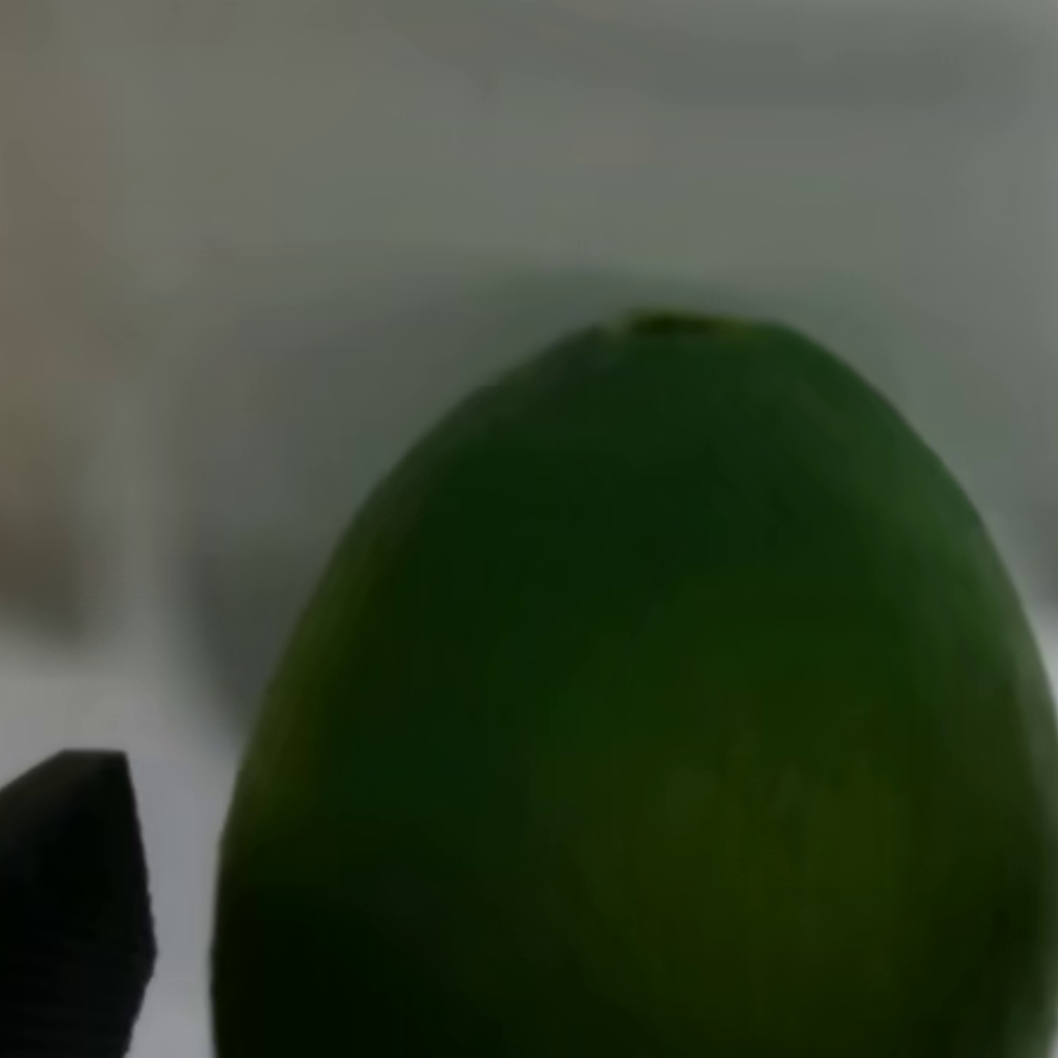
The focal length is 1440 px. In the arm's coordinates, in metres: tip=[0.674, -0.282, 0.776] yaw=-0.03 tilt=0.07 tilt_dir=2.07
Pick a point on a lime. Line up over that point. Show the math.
Lime: pixel (642, 727)
Spot straight below the gripper: (723, 850)
Gap right in the image ~ -0.007 m
Gap up in the image ~ 0.021 m
Image right, in the arm's axes = (cos(yaw), sin(yaw)) = (cos(-0.03), sin(-0.03)) = (1.000, -0.030)
Image up, in the arm's axes = (-sin(yaw), cos(yaw)) = (0.030, 1.000)
Move = gap right * image right + gap up * image up = -0.007 * (1.000, -0.030) + 0.021 * (0.030, 1.000) = (-0.006, 0.021) m
New position = tip + move = (0.674, -0.282) + (-0.006, 0.021) = (0.668, -0.261) m
Distance to move = sqrt((-0.006)**2 + 0.021**2) = 0.022 m
Lined up already (within 0.02 m)? 0.022 >= 0.02, so no
